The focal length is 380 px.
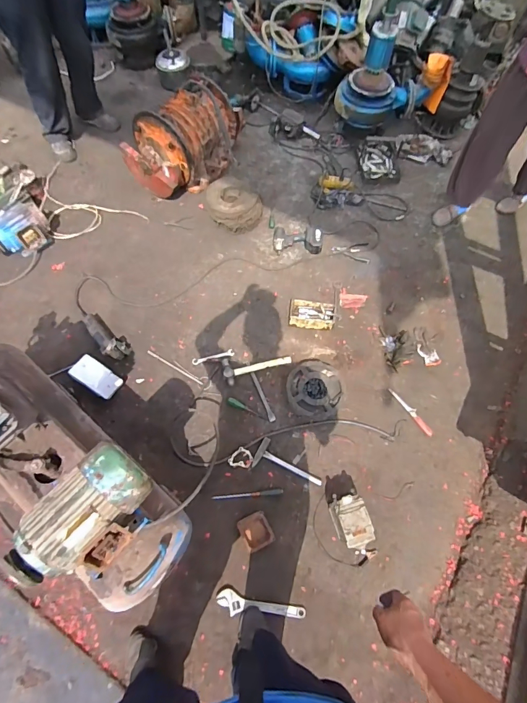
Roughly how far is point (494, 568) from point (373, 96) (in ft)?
7.692

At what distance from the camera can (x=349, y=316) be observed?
5.926 ft

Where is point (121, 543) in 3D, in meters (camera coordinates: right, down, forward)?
(-0.335, 0.452, 0.908)

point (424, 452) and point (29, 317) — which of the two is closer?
point (424, 452)

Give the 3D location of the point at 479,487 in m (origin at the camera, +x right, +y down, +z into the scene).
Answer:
(0.818, 0.515, 1.459)

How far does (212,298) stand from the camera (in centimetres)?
181.1

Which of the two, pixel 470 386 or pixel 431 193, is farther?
pixel 431 193

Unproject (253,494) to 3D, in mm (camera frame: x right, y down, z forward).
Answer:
(-36, 534, 1440)

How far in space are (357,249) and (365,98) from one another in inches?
37.30

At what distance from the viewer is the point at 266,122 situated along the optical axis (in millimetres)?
2343

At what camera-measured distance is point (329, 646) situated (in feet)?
4.096

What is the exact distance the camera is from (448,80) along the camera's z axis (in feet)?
7.257

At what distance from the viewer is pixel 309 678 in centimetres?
71.9

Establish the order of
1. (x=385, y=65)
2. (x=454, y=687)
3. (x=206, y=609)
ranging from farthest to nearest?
(x=385, y=65)
(x=206, y=609)
(x=454, y=687)

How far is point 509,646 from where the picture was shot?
1.183 metres

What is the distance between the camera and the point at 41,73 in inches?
72.82

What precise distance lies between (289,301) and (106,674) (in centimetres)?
151.5

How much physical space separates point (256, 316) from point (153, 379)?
534mm

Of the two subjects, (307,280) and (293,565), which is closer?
(293,565)

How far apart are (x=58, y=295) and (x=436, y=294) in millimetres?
1770

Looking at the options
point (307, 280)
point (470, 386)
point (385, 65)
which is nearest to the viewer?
point (470, 386)

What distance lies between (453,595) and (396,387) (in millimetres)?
755

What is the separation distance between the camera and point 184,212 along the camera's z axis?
1.998 meters
